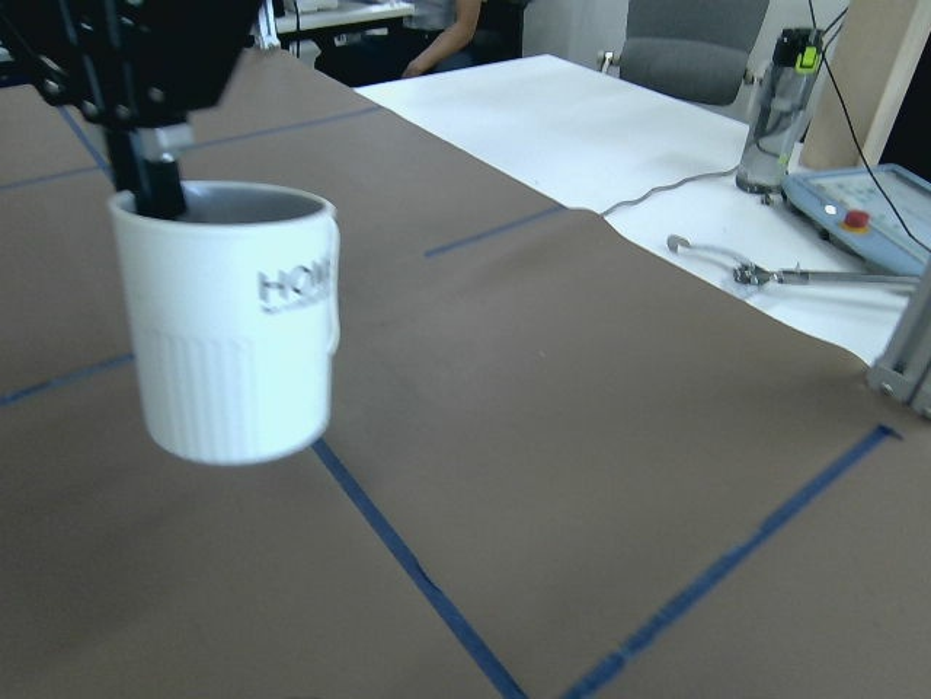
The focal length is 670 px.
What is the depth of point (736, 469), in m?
0.46
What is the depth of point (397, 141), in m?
0.92
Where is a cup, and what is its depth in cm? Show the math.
Location: (230, 283)
Edge pixels: (133, 336), (337, 303)
Size in the image = sqrt((337 - 133)^2 + (336 - 303)^2) = 207 px
Actual size ≈ 8.9 cm
Distance from the camera = focal length * actual size / size in the image = 670 * 8.9 / 207 = 28.8 cm
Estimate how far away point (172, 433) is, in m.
0.31
